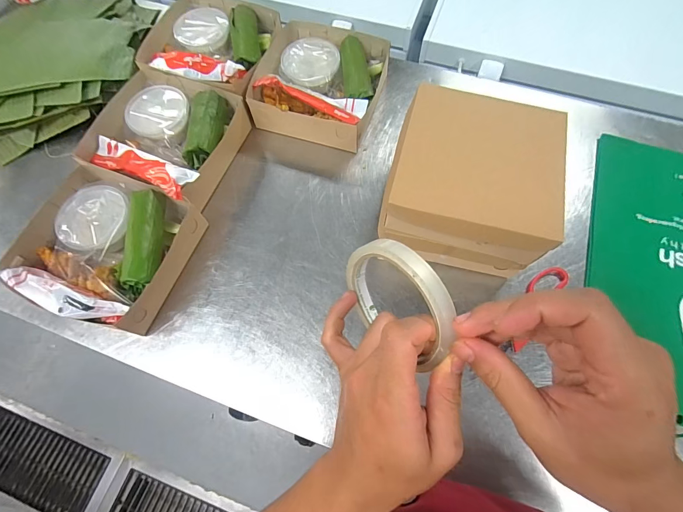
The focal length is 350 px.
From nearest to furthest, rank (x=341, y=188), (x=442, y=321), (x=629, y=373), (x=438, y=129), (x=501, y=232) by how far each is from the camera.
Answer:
(x=629, y=373)
(x=442, y=321)
(x=501, y=232)
(x=438, y=129)
(x=341, y=188)

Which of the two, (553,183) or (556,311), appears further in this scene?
(553,183)

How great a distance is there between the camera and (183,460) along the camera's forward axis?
1.248 meters

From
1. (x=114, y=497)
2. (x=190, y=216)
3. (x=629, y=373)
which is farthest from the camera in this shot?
(x=114, y=497)

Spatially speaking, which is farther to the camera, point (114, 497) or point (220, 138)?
point (114, 497)

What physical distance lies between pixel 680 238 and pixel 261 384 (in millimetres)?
667

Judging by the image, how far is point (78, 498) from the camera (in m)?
1.230

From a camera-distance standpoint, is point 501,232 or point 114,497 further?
point 114,497

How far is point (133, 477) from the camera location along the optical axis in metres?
1.234

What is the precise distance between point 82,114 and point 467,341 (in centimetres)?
76.3

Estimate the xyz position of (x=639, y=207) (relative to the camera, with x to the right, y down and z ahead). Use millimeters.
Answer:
(480, -78, 560)

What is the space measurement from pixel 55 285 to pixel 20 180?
32.2 cm

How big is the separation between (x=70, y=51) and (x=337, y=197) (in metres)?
0.583

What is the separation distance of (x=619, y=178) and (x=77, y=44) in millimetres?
1010

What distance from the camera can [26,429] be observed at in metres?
1.301

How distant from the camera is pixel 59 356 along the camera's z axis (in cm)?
137.1

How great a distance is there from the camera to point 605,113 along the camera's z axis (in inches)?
24.60

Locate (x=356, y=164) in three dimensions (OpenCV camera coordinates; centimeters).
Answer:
(2.6, -16.1, 61.0)

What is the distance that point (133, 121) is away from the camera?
1.943ft

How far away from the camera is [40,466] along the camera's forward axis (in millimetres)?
1270

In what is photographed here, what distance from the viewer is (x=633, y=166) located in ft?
1.950

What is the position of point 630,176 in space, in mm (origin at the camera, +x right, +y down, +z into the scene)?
(487, -135, 586)

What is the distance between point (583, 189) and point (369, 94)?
395mm
